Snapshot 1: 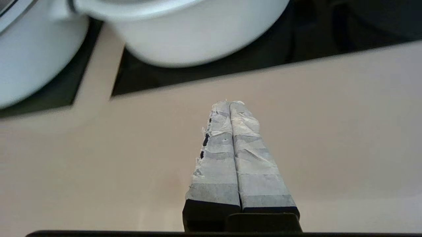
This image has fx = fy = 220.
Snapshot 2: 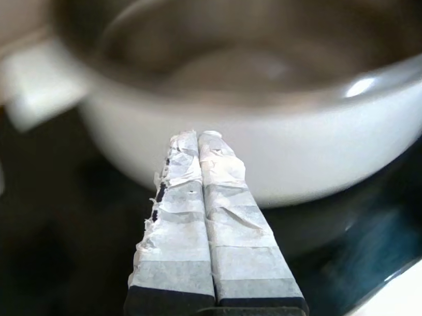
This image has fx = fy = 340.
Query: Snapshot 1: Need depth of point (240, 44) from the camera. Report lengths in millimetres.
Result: About 318 millimetres.
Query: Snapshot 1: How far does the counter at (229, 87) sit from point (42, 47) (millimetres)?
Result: 343 millimetres
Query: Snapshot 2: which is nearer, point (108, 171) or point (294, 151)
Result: Point (294, 151) is the nearer one.
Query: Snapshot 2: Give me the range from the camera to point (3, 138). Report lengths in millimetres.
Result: Point (3, 138) sits about 338 millimetres away.
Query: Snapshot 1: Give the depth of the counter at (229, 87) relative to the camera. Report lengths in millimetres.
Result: Roughly 311 millimetres.
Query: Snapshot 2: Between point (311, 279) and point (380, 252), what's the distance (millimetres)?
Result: Straight line: 56 millimetres.
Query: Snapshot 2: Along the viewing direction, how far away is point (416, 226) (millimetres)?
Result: Roughly 265 millimetres.
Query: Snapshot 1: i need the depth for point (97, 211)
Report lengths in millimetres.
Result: Roughly 272 millimetres from the viewpoint.
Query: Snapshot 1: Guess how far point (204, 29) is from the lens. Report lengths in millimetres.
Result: I'd say 280 millimetres.
